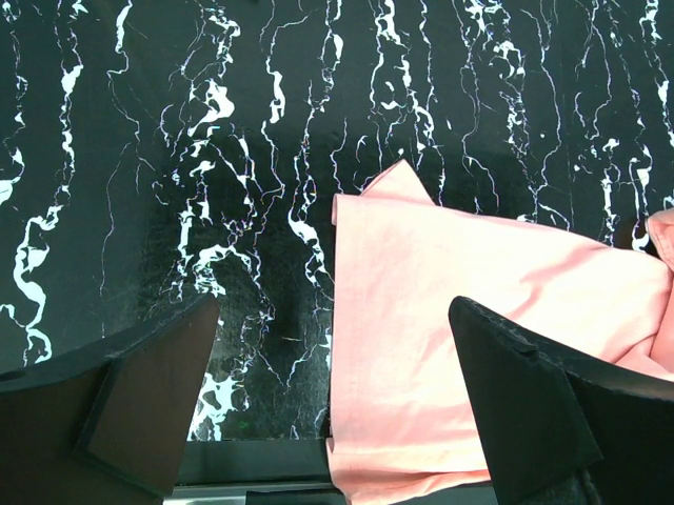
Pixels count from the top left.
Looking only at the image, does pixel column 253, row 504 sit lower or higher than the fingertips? Lower.
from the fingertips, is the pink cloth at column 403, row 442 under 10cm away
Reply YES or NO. NO.
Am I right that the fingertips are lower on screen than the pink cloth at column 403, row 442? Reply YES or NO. NO.
